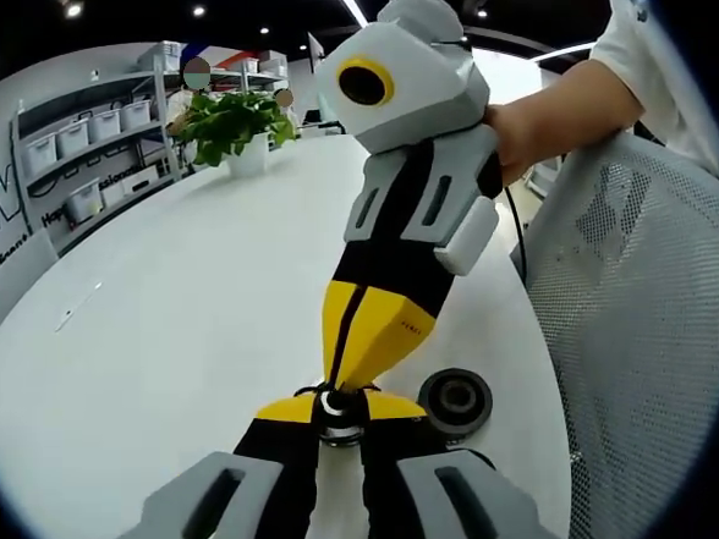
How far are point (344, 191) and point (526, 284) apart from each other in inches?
13.85

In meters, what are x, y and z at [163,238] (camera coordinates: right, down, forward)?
(-0.361, -0.059, 0.376)

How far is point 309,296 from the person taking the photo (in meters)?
0.223

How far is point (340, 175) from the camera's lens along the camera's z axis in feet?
1.913

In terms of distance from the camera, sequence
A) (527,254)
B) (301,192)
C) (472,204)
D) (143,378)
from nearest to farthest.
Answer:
(472,204) < (143,378) < (527,254) < (301,192)

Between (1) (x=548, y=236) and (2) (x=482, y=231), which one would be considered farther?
(1) (x=548, y=236)

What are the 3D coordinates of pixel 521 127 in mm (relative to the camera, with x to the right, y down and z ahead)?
(108, -94, 128)

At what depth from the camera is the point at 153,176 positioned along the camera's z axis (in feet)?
5.801

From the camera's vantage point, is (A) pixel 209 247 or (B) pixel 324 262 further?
(A) pixel 209 247

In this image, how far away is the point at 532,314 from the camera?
0.183 meters

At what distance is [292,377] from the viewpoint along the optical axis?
6.08 inches

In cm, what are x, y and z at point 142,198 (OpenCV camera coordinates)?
(-206.3, -70.0, 176.2)

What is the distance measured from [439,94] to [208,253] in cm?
32.7

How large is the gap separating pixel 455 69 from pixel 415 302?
0.318 ft

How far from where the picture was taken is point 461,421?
0.106 meters

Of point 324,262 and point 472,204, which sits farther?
point 324,262

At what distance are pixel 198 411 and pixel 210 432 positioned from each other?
2.0 centimetres

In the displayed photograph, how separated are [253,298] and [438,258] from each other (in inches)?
7.26

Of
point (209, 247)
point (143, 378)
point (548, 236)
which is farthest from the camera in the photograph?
point (209, 247)

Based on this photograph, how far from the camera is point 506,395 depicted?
12.9cm

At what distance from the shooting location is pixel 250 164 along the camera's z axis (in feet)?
2.252

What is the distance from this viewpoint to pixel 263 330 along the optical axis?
190 millimetres

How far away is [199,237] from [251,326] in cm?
25.2
